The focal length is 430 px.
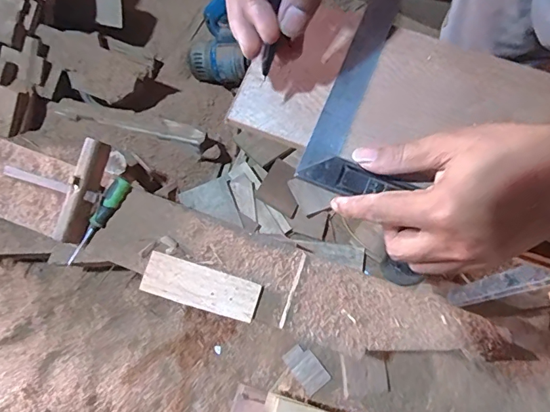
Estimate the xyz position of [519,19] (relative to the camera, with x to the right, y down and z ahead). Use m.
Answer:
(0.318, -0.243, 0.561)

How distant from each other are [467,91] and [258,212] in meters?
0.768

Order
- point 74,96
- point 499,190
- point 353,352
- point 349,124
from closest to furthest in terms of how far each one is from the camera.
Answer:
1. point 499,190
2. point 349,124
3. point 353,352
4. point 74,96

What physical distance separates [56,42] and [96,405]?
0.817 metres

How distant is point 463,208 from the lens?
0.843 ft

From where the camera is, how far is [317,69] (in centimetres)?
35.6

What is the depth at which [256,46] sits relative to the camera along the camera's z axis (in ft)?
0.994

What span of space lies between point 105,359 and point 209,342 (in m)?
0.245

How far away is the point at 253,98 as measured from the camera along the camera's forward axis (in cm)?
35.0

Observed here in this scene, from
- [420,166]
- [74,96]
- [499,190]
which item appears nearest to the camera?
[499,190]

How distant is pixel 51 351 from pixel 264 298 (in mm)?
586

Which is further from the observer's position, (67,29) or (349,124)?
(67,29)

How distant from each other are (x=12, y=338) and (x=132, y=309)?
286 millimetres

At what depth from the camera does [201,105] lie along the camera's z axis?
1.155 meters

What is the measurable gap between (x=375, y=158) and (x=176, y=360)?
2.851ft

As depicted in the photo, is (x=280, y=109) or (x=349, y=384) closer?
(x=280, y=109)

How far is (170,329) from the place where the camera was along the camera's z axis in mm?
1035

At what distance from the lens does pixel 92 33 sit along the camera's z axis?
1018 millimetres

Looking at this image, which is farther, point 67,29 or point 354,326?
point 67,29

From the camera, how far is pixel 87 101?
3.340ft

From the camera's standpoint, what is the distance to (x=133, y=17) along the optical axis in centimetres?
115.9

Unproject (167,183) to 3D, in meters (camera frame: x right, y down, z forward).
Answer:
(-0.264, -0.055, 1.054)

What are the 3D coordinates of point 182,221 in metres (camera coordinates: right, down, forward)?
(-0.175, 0.029, 0.818)
